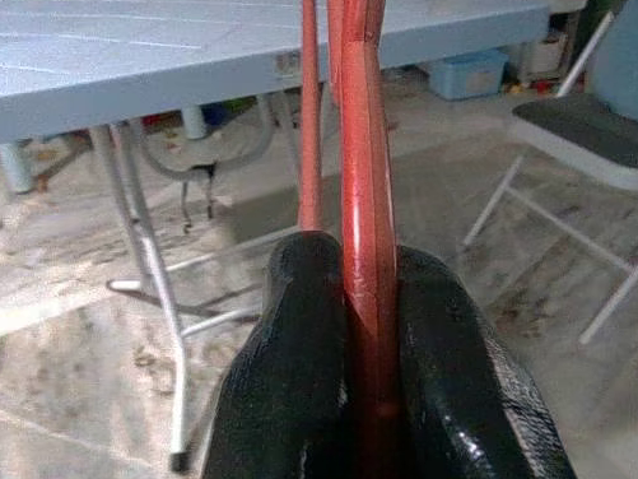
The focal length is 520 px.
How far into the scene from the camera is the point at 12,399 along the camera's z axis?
1.05 metres

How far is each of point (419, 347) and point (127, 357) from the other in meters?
1.16

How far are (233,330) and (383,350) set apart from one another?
1131mm

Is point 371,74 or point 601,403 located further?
point 601,403

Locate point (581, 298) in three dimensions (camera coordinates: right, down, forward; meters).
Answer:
(0.606, 0.136, 1.185)

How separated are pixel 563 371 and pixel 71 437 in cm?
95.3

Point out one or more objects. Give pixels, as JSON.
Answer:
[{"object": "hanger", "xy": [357, 120]}]

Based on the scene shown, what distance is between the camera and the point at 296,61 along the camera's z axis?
1.773 ft

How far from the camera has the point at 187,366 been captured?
1.10m

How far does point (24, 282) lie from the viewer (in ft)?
4.38

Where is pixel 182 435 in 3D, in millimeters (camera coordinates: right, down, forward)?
(-248, 357, 954)

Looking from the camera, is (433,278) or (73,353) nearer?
(433,278)

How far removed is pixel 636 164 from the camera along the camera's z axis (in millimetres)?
922

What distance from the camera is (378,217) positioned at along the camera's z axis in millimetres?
80

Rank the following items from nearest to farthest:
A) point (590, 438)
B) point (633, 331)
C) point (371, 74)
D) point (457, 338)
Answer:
1. point (457, 338)
2. point (371, 74)
3. point (590, 438)
4. point (633, 331)

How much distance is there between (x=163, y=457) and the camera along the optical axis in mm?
940

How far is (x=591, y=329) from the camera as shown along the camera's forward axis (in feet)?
3.50

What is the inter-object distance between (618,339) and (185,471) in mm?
903
